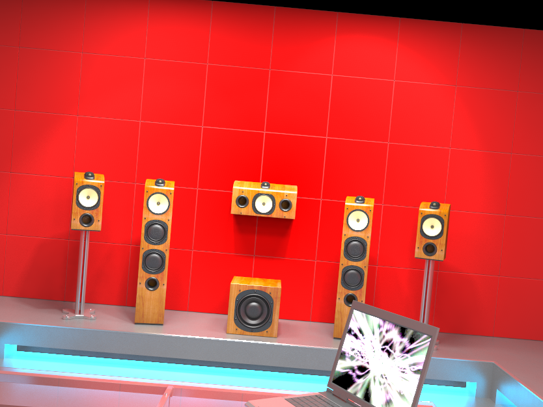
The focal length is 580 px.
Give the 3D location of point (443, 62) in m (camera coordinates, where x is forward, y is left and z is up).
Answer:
(4.63, -1.37, 1.13)

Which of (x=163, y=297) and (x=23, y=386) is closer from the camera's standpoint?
(x=23, y=386)

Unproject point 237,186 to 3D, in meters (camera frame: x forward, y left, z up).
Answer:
(4.44, 0.26, 0.13)

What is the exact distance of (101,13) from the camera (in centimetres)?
464

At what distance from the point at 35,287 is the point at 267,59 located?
8.59ft

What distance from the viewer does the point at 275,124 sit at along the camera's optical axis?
15.2ft

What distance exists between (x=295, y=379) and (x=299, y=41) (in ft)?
8.53

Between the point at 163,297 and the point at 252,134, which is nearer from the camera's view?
the point at 163,297

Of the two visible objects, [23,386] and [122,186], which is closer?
[23,386]

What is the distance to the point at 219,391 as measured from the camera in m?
1.64

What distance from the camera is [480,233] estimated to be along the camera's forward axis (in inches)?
183

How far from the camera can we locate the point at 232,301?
4.06 m

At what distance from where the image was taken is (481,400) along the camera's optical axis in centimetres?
382

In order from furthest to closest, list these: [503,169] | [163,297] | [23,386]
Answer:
1. [503,169]
2. [163,297]
3. [23,386]

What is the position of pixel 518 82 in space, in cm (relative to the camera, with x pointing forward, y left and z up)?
(463, -198, 97)

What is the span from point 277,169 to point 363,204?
0.85m

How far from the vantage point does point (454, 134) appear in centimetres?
463

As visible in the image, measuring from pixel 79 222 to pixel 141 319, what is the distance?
0.82 meters

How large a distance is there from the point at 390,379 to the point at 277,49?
3591 millimetres

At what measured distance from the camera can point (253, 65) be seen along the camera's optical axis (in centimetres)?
464

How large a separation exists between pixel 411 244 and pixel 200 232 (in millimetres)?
1704

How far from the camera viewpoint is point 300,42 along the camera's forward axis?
463 centimetres

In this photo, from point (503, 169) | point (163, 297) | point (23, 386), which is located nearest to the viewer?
point (23, 386)
